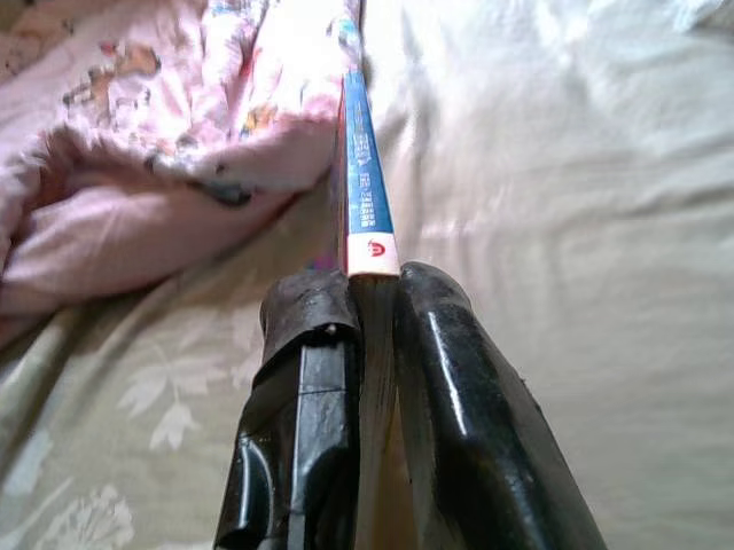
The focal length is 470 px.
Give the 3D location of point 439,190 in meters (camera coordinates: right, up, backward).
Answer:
(0.066, 0.070, -0.381)

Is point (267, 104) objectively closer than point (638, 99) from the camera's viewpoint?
No

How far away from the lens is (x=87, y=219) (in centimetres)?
36.0

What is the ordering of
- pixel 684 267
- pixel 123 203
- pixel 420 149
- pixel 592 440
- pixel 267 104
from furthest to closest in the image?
pixel 267 104 → pixel 420 149 → pixel 123 203 → pixel 684 267 → pixel 592 440

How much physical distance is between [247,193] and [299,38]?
1.172 ft

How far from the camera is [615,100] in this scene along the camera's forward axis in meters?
0.41

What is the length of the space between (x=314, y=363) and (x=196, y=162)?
1.050 ft

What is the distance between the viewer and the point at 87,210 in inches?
14.37

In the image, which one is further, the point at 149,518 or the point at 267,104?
the point at 267,104

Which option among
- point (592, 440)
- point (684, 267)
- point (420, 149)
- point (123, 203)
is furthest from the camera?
point (420, 149)

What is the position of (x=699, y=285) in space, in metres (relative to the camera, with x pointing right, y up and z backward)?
(0.197, -0.007, -0.261)

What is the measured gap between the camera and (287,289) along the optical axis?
0.08m

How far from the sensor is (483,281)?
0.30 meters

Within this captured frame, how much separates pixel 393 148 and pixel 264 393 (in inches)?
15.56

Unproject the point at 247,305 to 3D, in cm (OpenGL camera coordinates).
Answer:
(-8.4, -2.3, -34.1)

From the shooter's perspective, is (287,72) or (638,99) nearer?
(638,99)

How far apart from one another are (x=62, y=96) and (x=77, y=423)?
68.7 centimetres

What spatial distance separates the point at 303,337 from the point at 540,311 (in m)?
0.24

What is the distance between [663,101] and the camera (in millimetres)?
389

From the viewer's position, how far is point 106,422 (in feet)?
0.99

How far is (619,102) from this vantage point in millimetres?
405

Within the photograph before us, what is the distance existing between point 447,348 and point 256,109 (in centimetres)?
52.5

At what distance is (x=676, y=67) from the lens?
419 millimetres
